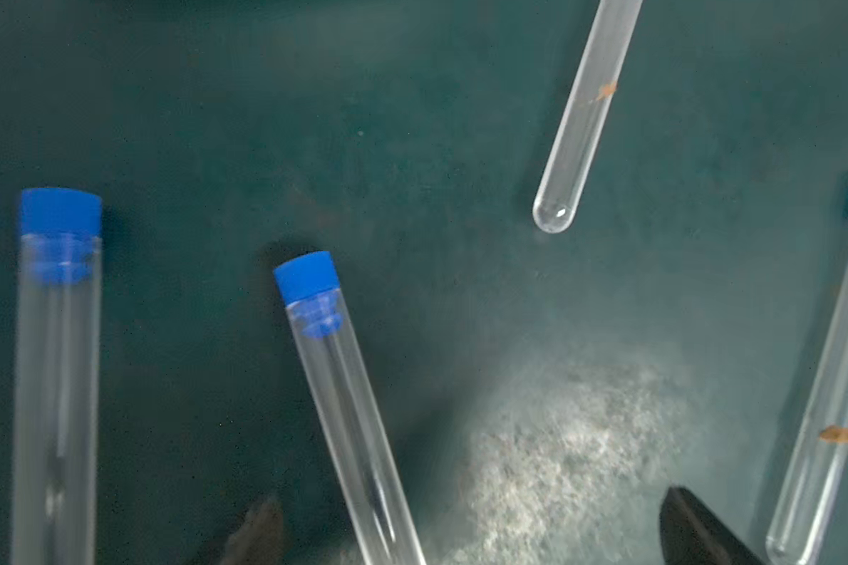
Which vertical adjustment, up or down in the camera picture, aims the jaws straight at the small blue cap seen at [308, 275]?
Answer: Up
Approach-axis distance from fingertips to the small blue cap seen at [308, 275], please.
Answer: About 5.2 centimeters
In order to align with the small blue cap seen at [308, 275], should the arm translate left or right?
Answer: Left
